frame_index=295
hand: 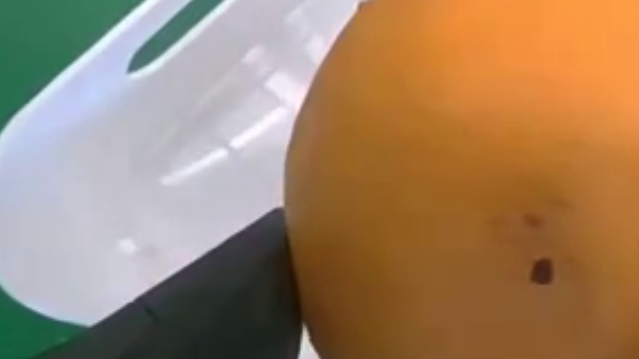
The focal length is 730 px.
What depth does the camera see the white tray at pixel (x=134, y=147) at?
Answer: 210 mm, roughly.
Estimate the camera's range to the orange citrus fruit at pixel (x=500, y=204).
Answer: 75 mm or so.
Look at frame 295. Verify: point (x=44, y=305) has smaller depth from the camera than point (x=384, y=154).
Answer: No.
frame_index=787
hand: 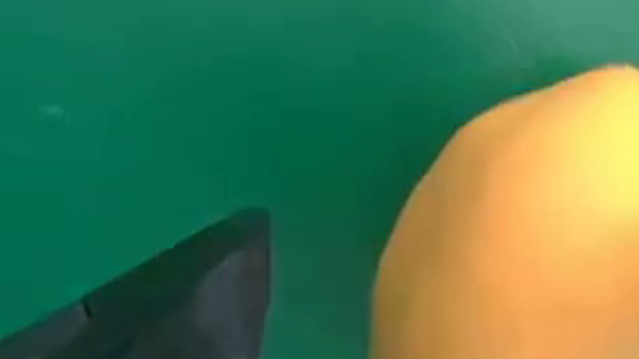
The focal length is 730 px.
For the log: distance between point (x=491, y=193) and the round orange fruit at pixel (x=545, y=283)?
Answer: Straight line: 15 mm.
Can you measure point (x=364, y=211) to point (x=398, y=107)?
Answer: Around 24 mm.
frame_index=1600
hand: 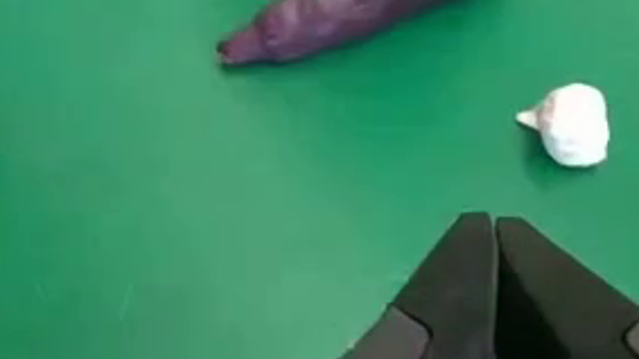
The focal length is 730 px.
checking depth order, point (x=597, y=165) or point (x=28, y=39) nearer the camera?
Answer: point (x=597, y=165)
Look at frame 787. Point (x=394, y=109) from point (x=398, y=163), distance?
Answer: About 12 mm.
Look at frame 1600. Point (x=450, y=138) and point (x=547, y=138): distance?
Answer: Roughly 43 mm in a straight line.
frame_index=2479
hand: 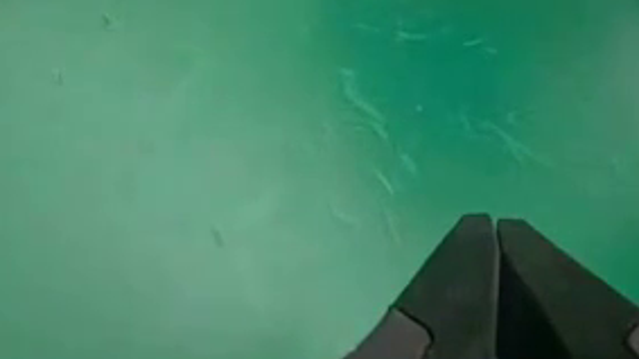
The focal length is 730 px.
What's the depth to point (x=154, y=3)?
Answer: Approximately 197 mm.
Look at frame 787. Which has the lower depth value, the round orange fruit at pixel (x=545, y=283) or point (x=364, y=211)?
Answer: It looks like the round orange fruit at pixel (x=545, y=283) is nearer.
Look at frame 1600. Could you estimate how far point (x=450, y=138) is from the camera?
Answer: 321 mm or so.
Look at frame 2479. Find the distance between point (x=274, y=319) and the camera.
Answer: Somewhere near 180 mm.
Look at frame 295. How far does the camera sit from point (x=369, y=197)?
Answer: The depth is 81 mm.
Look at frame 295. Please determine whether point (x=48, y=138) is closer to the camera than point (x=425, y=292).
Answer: No.
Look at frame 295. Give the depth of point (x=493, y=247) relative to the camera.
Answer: Roughly 77 mm from the viewpoint.
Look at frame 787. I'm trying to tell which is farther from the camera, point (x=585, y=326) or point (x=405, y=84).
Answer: I'd go with point (x=405, y=84).
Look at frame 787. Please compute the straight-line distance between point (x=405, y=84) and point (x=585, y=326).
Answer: ~64 mm
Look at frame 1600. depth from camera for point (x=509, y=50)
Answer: It's about 345 mm away.
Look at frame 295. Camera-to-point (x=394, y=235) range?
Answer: That's 80 mm.
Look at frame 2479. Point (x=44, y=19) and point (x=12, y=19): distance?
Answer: About 7 mm.
